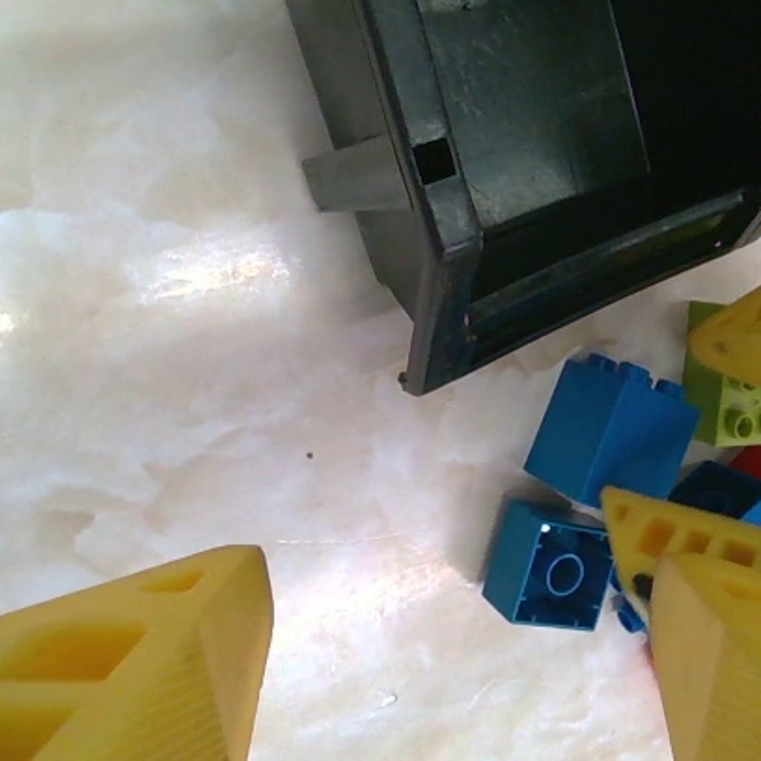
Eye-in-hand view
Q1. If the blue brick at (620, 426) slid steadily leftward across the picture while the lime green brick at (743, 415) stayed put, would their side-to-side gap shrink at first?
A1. no

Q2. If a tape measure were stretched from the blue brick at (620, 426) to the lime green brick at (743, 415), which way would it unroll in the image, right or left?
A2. right

